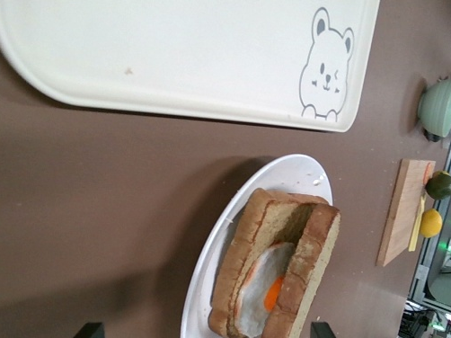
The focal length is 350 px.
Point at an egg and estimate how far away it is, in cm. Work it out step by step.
Position in the image: (256, 299)
Endpoints: (243, 333), (277, 243)
Span in the image = sqrt((277 - 243)^2 + (333 - 243)^2) = 96 px
Actual span: about 8.4 cm
Distance = focal length * actual span / span in the image = 350 * 8.4 / 96 = 30.6 cm
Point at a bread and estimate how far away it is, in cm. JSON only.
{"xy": [308, 263], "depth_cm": 26.4}
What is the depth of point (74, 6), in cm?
15.7
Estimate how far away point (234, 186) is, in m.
0.291
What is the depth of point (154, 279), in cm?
24.2
